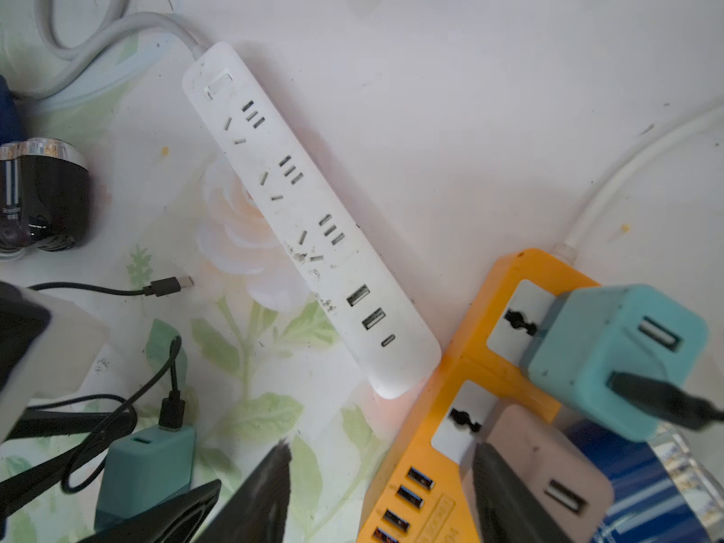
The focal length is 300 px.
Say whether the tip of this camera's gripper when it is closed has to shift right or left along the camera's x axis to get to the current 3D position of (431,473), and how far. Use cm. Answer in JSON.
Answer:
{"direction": "right", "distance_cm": 2.6}

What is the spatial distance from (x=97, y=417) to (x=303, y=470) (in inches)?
5.52

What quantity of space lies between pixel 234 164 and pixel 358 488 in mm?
193

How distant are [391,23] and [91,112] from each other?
238 mm

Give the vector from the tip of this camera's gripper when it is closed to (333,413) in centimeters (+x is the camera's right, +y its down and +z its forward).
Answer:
(-2.4, 2.6, 9.1)

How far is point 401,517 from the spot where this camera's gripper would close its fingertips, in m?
0.076

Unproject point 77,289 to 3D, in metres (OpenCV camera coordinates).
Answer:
(-0.214, 0.013, 0.245)

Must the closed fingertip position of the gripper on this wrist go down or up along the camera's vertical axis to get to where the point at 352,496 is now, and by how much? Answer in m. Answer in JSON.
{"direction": "down", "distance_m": 0.070}

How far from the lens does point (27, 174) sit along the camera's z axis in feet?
0.725

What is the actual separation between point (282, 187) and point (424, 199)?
0.083 m

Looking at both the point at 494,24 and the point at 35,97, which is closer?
the point at 494,24

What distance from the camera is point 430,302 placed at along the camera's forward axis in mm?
175

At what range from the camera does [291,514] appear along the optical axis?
18.5cm

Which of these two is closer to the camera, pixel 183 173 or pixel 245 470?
pixel 245 470

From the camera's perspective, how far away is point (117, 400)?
0.226 m

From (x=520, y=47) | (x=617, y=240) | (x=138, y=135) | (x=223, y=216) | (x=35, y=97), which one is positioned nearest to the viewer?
(x=617, y=240)

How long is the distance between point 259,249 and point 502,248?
153 millimetres

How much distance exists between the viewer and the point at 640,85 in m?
0.158

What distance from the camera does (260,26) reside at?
224mm

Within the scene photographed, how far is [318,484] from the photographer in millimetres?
182

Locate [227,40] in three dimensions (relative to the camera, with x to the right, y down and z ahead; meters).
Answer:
(-0.095, -0.153, 0.230)

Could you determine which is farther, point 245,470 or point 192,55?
point 192,55

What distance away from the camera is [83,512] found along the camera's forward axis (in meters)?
0.224

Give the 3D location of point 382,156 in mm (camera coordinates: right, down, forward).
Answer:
(13, -66, 192)

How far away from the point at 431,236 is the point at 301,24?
0.164 meters

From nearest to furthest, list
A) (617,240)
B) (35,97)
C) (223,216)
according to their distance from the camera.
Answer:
(617,240) < (223,216) < (35,97)

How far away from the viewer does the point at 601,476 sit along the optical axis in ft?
0.293
